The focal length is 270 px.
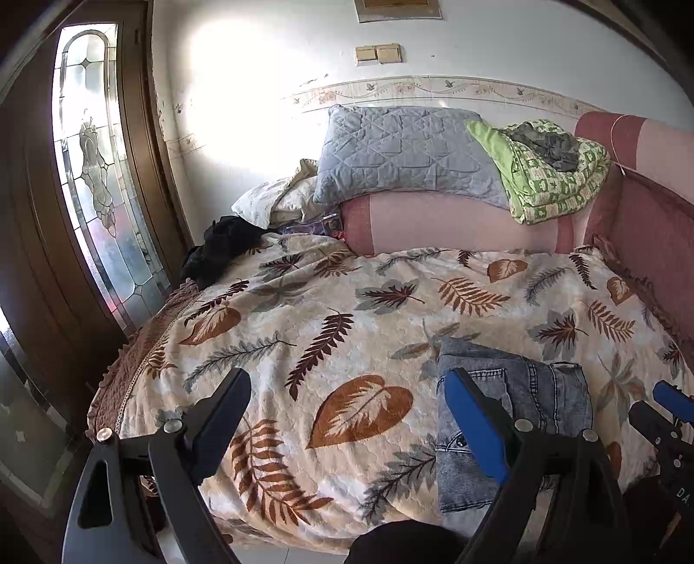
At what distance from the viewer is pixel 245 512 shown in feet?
0.795

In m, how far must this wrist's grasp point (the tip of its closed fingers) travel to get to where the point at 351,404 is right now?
0.252

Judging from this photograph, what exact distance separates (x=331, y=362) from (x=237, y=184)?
1.013 metres

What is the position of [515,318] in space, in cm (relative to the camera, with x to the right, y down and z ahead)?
(33.9, 3.9, 45.9)

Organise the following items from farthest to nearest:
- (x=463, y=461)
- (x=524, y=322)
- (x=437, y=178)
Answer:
(x=437, y=178) > (x=524, y=322) > (x=463, y=461)

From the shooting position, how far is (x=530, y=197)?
1.809 ft

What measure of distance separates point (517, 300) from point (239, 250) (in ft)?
2.711

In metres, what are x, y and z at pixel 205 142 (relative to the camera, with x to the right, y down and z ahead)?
(-0.666, -0.738, 0.972)

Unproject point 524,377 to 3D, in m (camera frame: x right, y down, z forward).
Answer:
(0.233, 0.103, 0.281)

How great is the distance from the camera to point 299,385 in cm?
40.1

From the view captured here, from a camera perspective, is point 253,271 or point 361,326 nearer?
point 361,326

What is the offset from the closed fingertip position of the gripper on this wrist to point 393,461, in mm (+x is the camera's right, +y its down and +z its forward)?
(56, 159, 141)

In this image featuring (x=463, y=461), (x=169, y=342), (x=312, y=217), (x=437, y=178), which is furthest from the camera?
(x=312, y=217)

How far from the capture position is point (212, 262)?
0.742 metres

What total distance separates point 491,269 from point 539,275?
0.463 feet

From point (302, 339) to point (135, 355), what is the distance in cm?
41.4

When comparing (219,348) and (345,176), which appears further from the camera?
(345,176)

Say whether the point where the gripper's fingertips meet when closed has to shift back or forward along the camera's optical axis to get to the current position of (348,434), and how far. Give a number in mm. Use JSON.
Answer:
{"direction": "forward", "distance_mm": 181}

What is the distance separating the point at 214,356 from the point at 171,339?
14.9cm

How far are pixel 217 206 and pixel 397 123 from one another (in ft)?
3.002

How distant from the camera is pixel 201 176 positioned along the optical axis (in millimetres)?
1070

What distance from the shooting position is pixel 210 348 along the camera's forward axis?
487 millimetres

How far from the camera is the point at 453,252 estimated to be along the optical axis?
72.5cm

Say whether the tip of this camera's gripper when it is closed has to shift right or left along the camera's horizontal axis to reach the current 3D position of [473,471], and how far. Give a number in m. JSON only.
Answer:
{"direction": "right", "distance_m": 0.134}

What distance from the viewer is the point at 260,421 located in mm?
342

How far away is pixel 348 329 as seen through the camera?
510 millimetres
